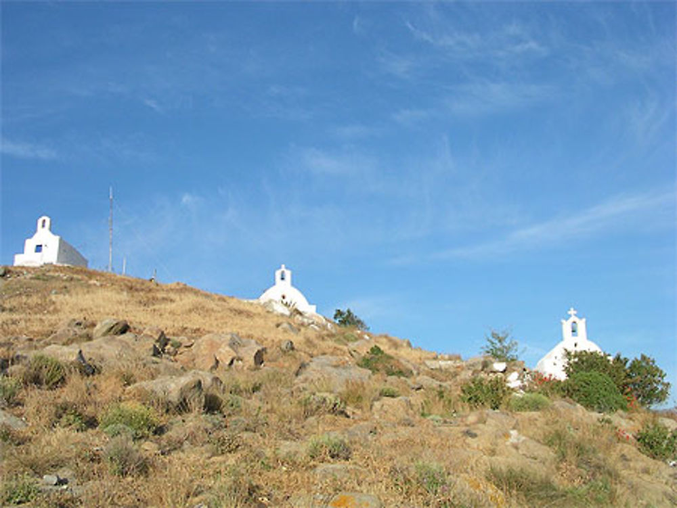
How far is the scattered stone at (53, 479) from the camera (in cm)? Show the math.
Endpoints: (42, 480), (67, 480)
Actual span ~ 29.3 cm
Apparent span = 67 - 42 = 25 px
Focal length ~ 590 px
Distance = focal length * actual span / apparent span = 590 * 29.3 / 25 = 691.5 cm
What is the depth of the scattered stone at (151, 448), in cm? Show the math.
Endpoints: (140, 445), (160, 451)
Actual span ~ 29.2 cm
Apparent span = sqrt((160 - 140)**2 + (451 - 445)**2) = 21 px
Distance = focal length * actual span / apparent span = 590 * 29.2 / 21 = 820.4 cm
